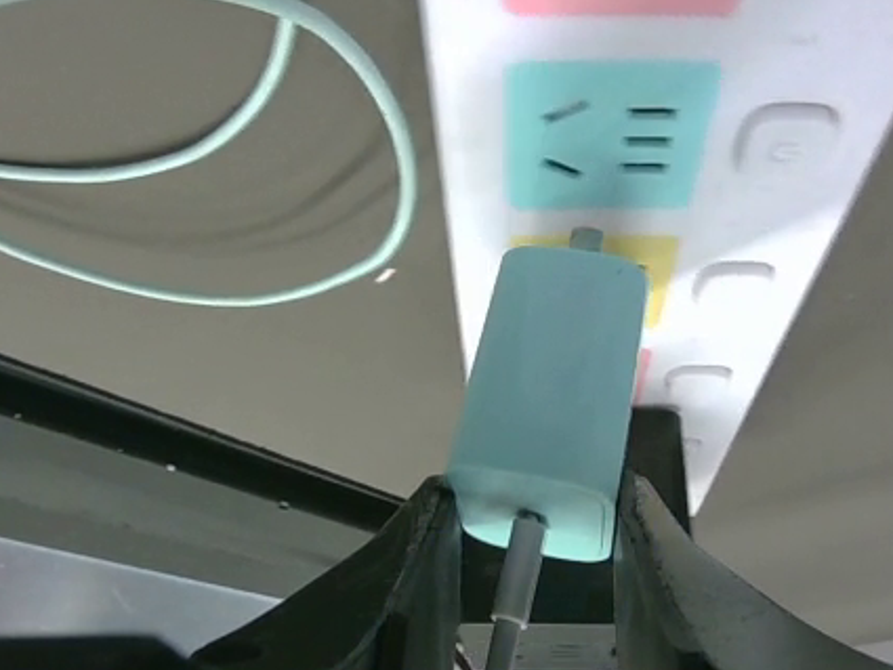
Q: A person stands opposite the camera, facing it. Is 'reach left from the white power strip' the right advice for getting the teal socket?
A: yes
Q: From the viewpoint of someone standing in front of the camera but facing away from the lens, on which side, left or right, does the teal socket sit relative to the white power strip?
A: right
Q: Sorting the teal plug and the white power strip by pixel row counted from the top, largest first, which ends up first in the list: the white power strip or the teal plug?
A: the teal plug
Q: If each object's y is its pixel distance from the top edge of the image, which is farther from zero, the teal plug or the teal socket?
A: the teal plug
